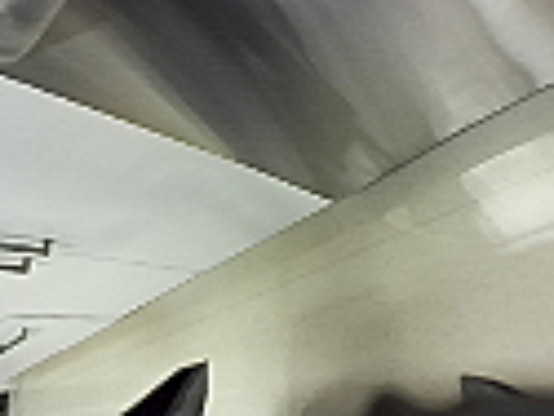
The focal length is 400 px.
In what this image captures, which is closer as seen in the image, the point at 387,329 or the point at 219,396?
the point at 387,329

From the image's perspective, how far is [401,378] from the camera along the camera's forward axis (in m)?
0.816

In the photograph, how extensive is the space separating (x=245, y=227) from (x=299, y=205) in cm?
14.2

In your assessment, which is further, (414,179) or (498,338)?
(414,179)

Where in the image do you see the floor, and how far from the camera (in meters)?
(436, 289), 0.811 meters

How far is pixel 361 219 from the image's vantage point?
0.960 m

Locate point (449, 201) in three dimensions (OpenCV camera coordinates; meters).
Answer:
(0.357, -0.014, 0.831)

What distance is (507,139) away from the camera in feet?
2.578

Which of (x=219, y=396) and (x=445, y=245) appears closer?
(x=445, y=245)

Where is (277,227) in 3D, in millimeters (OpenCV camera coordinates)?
(0, 48, 974)

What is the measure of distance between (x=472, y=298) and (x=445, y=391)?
0.601ft

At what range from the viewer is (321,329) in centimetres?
96.2

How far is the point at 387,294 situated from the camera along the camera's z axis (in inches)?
34.39

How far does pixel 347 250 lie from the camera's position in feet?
3.164

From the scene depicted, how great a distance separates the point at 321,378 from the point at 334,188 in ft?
1.469

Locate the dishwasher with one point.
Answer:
(237, 77)

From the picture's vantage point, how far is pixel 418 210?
86.8 centimetres

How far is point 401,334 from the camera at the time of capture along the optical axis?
83.6 centimetres

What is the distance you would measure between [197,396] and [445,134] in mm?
747
